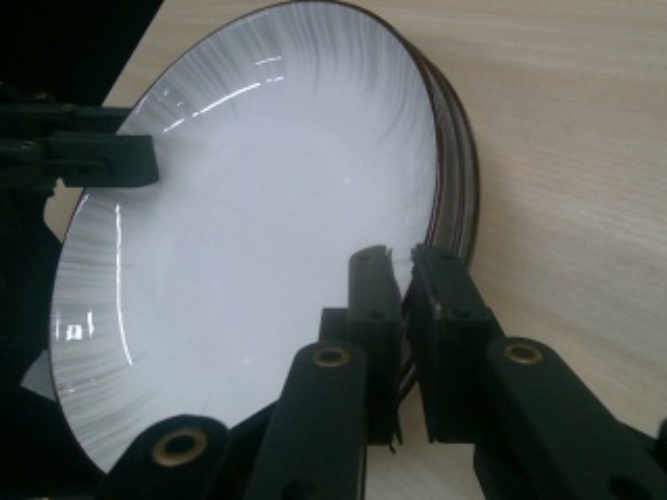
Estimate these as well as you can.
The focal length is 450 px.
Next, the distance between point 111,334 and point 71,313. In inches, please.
0.9 inches
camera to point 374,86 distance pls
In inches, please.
7.0 inches
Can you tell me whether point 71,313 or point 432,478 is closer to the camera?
Point 432,478
